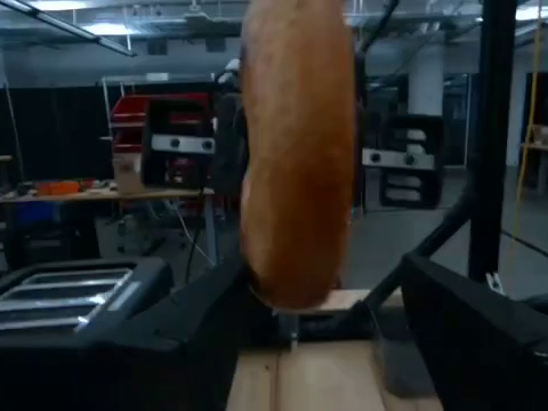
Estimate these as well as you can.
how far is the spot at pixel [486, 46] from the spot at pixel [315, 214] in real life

0.539 m

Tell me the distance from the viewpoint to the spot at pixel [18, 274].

The spot at pixel [18, 274] sits about 0.543 m away.

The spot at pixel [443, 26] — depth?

The spot at pixel [443, 26] sits about 4.653 m away.

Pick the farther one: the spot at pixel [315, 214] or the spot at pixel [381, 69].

The spot at pixel [381, 69] sits farther back.

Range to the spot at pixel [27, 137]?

Maybe 4.155 m.

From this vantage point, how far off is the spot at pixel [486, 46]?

Around 0.485 m.

